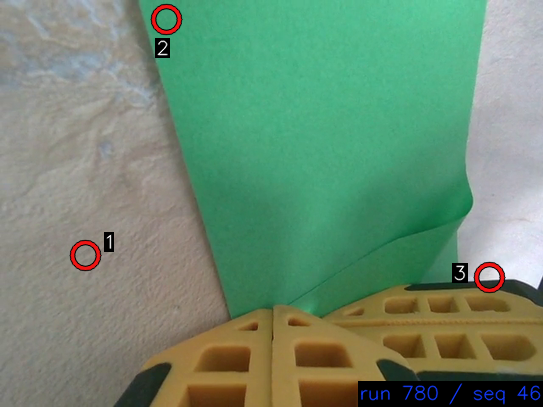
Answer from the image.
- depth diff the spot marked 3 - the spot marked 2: 12.0 cm
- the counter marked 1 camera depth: 6.1 cm
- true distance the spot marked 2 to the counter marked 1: 4.4 cm
